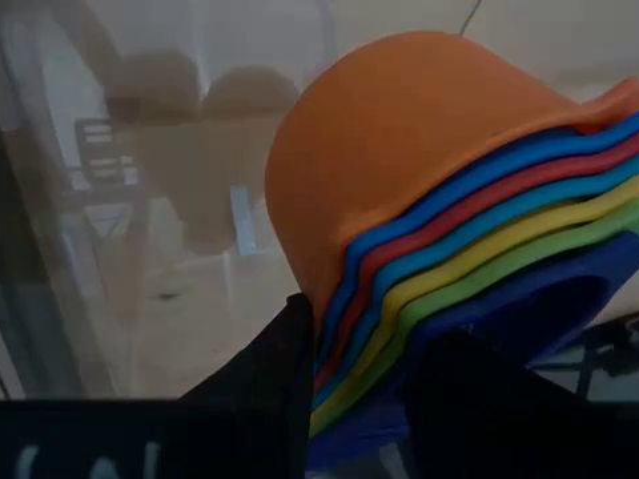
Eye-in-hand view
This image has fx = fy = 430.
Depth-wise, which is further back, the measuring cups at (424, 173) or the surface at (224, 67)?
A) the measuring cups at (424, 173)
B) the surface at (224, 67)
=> B
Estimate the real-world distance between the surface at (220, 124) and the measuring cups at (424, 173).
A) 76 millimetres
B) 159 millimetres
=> B
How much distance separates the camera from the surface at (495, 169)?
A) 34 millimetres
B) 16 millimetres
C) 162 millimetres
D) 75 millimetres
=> D
